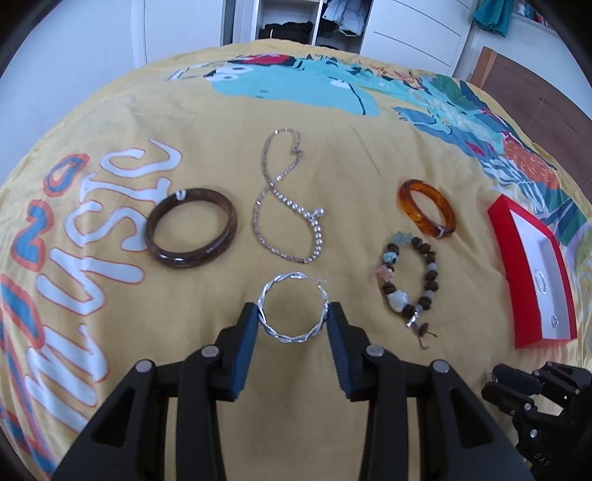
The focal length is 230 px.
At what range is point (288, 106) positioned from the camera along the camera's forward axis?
283 millimetres

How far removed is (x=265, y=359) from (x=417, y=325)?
0.108m

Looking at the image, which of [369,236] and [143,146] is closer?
[369,236]

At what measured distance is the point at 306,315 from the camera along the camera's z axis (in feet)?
0.446

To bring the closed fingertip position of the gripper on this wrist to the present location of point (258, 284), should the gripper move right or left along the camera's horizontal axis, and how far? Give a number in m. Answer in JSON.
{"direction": "left", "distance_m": 0.022}

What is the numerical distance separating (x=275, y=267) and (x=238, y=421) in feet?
0.330

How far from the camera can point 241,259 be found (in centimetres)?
15.1

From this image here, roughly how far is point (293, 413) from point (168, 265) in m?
0.122

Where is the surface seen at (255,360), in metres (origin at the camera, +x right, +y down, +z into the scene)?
(-0.021, 0.063, 0.116)

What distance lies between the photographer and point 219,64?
1.463 ft

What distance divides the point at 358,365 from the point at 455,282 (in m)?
0.153

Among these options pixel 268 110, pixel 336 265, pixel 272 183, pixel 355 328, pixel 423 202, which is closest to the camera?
pixel 355 328

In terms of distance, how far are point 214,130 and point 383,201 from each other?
0.206m

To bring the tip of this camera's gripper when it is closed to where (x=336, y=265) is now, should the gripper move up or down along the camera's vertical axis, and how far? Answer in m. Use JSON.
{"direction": "up", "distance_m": 0.023}

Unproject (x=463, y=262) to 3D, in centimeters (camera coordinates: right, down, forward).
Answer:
(16.9, 1.3, 17.9)

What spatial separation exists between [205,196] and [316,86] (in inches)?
14.18

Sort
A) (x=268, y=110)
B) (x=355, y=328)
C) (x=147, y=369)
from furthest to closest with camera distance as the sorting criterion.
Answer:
(x=268, y=110)
(x=355, y=328)
(x=147, y=369)

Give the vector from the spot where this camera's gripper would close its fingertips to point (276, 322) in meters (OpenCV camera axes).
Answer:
(-0.009, 0.009, 0.000)

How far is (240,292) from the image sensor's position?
0.454ft

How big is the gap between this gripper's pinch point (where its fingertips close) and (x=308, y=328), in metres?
0.017

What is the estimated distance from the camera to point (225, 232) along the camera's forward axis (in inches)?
6.14

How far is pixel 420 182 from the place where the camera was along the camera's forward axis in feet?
0.742

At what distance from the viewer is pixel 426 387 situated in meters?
0.061

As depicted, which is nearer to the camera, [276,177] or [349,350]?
[349,350]

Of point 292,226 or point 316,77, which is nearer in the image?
point 292,226

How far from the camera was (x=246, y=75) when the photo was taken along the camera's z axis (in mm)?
370

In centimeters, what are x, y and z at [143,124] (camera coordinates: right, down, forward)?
(-20.6, -17.2, 22.7)
